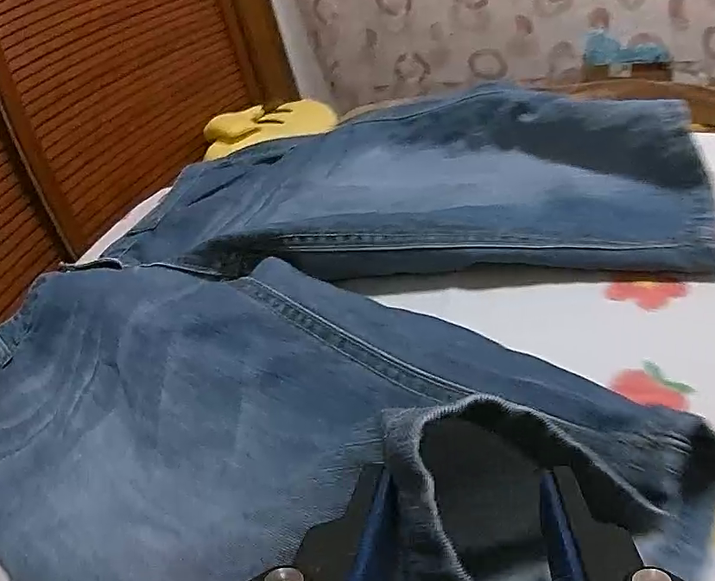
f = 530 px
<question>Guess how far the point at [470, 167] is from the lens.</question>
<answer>approximately 37.0 cm</answer>
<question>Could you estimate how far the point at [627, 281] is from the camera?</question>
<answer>approximately 23.6 cm</answer>
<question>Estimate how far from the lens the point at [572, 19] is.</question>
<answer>approximately 171.5 cm</answer>
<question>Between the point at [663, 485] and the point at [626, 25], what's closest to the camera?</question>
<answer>the point at [663, 485]</answer>
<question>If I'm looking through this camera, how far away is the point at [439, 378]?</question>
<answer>approximately 20.5 cm</answer>
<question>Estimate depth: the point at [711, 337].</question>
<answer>approximately 19.1 cm</answer>
